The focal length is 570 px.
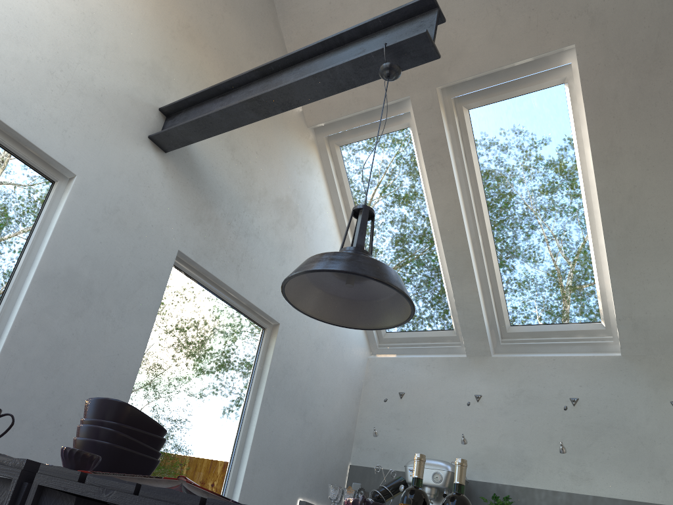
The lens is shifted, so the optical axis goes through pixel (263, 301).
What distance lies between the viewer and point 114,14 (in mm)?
2966

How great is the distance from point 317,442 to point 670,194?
8.61 ft

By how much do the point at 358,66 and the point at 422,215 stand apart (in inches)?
81.7

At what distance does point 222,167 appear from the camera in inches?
139

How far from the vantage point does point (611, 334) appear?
3728mm

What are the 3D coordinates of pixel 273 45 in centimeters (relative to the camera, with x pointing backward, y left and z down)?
(-404, -8, -180)

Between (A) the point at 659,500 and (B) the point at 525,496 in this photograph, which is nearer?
(A) the point at 659,500

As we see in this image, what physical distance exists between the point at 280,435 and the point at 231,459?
411 mm

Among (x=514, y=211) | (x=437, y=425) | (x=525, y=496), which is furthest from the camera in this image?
(x=437, y=425)

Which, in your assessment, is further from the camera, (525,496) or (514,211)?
(514,211)

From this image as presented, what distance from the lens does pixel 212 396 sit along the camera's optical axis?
3410 millimetres

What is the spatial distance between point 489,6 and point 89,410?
3254mm

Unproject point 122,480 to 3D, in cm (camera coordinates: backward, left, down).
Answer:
(-72, 18, 22)

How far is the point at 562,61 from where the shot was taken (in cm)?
330

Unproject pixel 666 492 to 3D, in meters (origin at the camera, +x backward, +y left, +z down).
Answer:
(-3.17, -2.20, 1.05)

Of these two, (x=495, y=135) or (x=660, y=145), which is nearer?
(x=660, y=145)

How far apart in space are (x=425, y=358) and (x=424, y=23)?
2733 millimetres

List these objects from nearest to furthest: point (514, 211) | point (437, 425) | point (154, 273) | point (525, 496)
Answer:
point (154, 273) → point (525, 496) → point (514, 211) → point (437, 425)

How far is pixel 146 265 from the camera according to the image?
3001mm

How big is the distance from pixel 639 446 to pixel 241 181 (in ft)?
9.27

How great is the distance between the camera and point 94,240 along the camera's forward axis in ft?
9.07

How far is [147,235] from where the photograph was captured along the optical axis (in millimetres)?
3023

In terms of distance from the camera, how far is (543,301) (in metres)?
3.93
